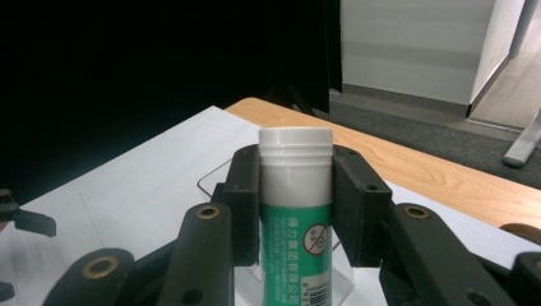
(1) What's the distance from my viewpoint to the spot at pixel (x=77, y=112)?
Solution: 78.6 cm
(2) What's the distance from my viewpoint to the spot at pixel (x=387, y=239)?
Solution: 7.3 cm
(3) What's the distance from my viewpoint to the spot at pixel (x=511, y=144)?
Solution: 127.1 cm
(4) What's the distance from my viewpoint to the spot at pixel (x=24, y=172)?
Solution: 74.2 cm
(5) What's the distance from my viewpoint to the spot at pixel (x=476, y=168)?
Solution: 119.2 cm
(6) What's the distance from my viewpoint to the spot at pixel (x=123, y=109)?
Solution: 87.6 cm
(7) From where this photo was taken, how far away is the spot at pixel (x=22, y=240)?
Solution: 37.6 cm
(8) Can you estimate how far the spot at pixel (x=476, y=168) is from the spot at pixel (x=387, y=239)?
Solution: 141.5 cm
